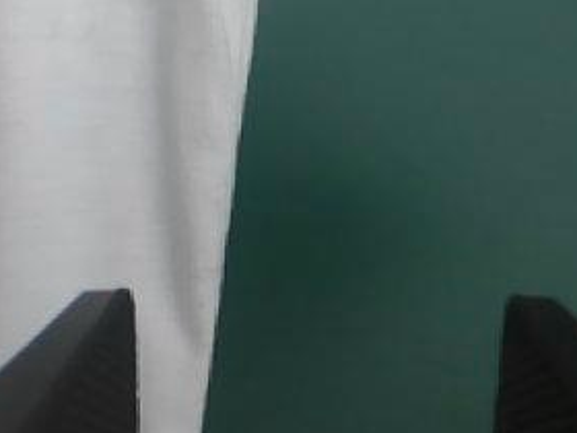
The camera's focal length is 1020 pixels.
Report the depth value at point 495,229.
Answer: About 216 mm.
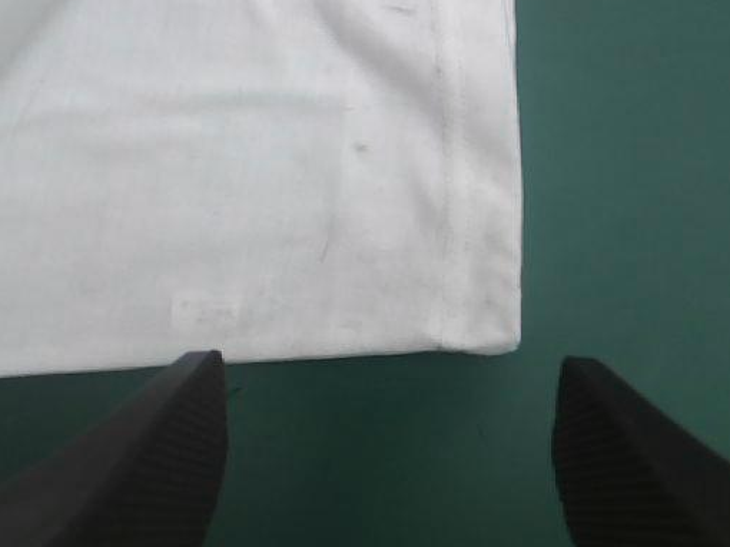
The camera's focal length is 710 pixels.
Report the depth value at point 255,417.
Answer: About 223 mm.
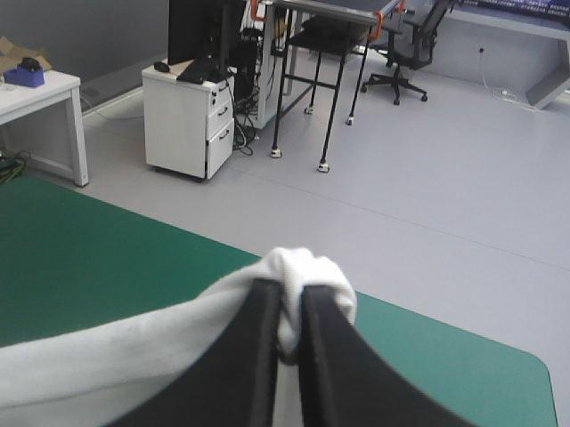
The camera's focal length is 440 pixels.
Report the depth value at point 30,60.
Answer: About 1823 mm.
